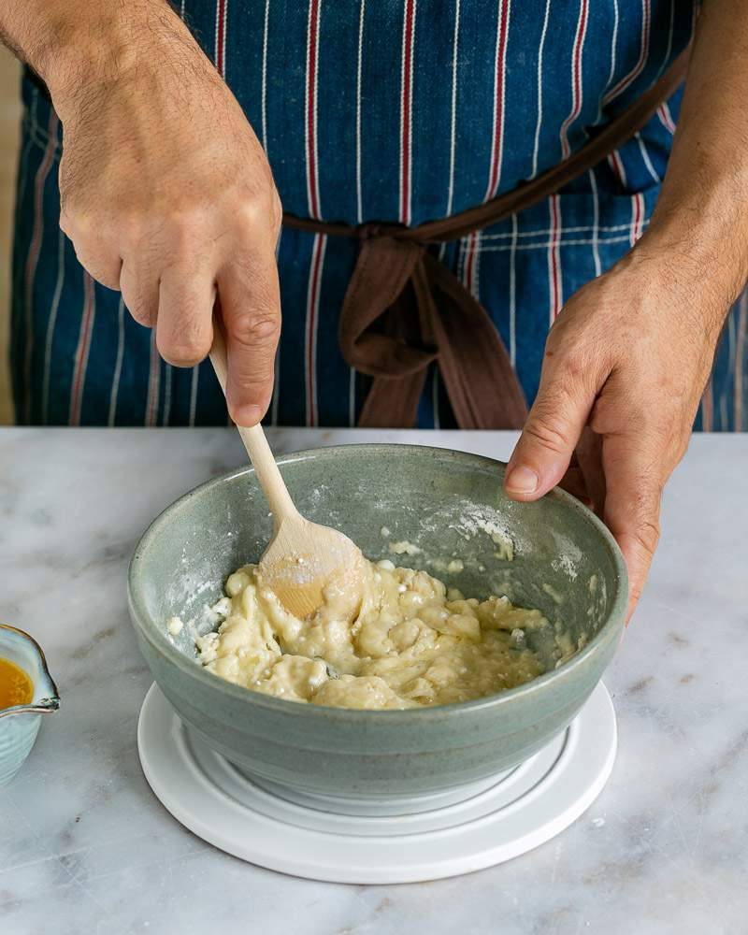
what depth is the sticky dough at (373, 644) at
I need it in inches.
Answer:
31.9
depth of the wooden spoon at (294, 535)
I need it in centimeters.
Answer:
81.9
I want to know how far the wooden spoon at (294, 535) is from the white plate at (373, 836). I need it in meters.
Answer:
0.161
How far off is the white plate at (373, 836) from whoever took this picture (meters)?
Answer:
0.722
